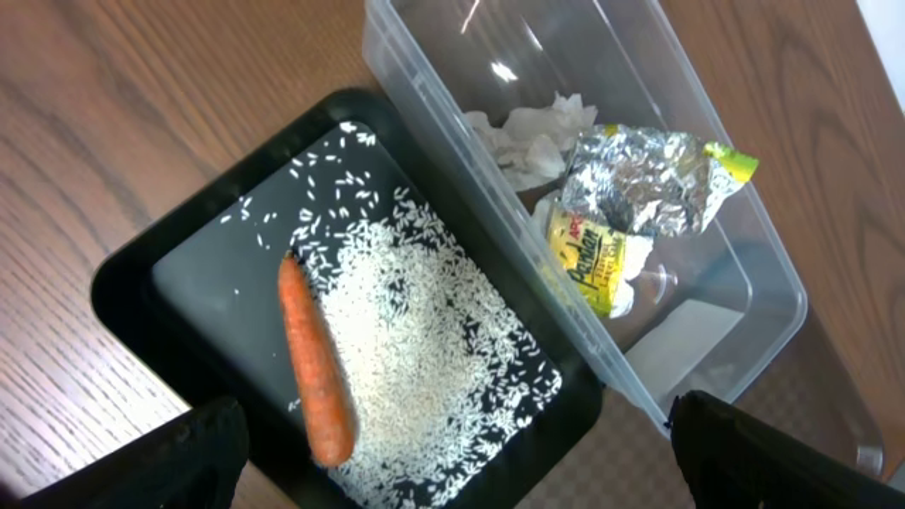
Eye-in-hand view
Question: Tell me the sideways distance I'd have to cover to line up with the carrot @ 318,379.
A) 81 millimeters left B) 81 millimeters right
Answer: A)

Question: Which side would I find the black tray @ 208,355 on relative to my fingers, left or right?
A) right B) left
Answer: B)

Question: if the hand moves 98 millimeters straight ahead, does it still fall short of the black tray @ 208,355
A) No B) Yes
Answer: B)

Question: How far should the end effector advance along its axis to be level with the carrot @ 318,379?
A) 142 millimeters B) 87 millimeters C) 54 millimeters D) 230 millimeters
Answer: A)

